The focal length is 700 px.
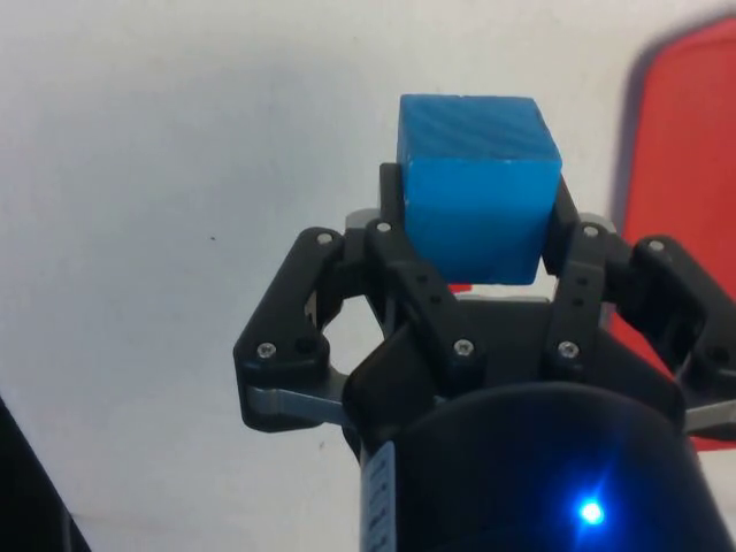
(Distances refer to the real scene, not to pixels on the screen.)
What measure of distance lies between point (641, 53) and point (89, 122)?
0.318 m

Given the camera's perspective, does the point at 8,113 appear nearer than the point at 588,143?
Yes

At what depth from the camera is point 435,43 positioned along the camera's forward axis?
39.1 cm

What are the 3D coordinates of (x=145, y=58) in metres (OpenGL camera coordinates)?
(-0.121, 0.124, -0.380)

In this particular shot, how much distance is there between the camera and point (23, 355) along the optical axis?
500 millimetres

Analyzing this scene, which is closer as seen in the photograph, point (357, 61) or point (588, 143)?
point (357, 61)

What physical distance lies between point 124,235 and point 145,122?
3.18 inches

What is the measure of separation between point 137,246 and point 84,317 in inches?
2.89

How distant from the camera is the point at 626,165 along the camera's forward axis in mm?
452

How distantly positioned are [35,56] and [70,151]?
5.6 centimetres

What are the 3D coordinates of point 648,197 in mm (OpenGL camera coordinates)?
(185, 61, -468)

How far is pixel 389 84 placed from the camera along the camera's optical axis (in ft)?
1.322

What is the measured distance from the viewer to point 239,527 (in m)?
0.656

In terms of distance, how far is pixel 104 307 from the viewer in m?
0.481

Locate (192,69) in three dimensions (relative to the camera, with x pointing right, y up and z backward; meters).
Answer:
(-0.098, 0.120, -0.386)

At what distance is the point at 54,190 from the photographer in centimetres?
42.3

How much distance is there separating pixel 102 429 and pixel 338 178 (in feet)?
0.943

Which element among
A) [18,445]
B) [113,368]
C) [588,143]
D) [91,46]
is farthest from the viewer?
[18,445]

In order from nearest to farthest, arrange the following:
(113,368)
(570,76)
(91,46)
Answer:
(91,46), (570,76), (113,368)

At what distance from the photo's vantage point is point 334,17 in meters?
0.377

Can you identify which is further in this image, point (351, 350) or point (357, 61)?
point (351, 350)

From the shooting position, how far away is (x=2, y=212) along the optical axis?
0.429 m

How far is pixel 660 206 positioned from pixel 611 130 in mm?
73
